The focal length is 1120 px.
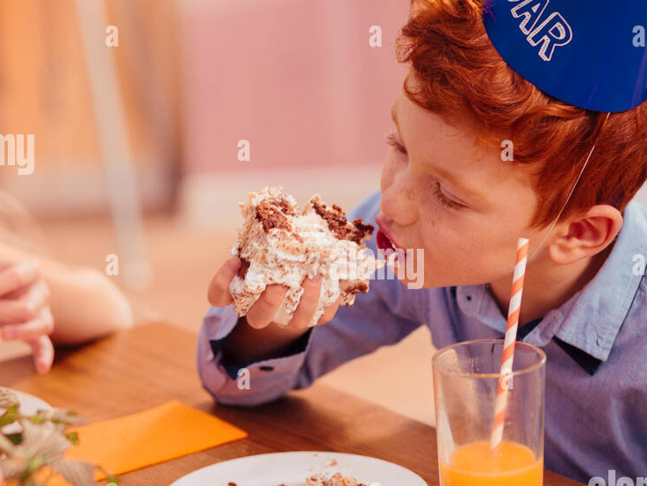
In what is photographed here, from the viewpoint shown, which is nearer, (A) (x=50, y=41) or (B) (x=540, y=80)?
(B) (x=540, y=80)

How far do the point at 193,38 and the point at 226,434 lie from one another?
3355mm

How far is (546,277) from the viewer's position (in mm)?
1239

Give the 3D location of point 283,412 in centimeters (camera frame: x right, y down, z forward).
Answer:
(-4, 19, 122)

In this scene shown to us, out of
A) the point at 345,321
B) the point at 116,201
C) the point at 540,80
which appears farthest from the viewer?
the point at 116,201

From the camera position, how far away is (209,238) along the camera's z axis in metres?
4.36

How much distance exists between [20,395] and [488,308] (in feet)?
1.75

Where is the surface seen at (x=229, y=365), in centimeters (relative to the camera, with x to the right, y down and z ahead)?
(-10, 13, 123)

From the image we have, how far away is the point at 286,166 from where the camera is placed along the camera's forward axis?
14.7 feet

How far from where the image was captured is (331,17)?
4396 mm

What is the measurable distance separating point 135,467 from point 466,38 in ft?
1.73

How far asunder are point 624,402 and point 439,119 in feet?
1.19

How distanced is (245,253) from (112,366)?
0.35 metres

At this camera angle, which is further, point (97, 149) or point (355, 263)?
point (97, 149)

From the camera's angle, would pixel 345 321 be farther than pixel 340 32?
No

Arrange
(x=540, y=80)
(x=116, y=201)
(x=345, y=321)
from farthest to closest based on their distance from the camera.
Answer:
(x=116, y=201), (x=345, y=321), (x=540, y=80)

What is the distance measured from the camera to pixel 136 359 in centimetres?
138

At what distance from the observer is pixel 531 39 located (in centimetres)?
106

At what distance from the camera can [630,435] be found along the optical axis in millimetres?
1194

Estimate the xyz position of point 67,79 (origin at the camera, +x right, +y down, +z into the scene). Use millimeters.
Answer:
(-953, -606, 4259)

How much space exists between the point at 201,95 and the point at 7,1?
775 mm

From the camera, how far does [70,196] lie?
4.39 m

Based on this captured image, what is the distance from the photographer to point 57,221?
434 cm
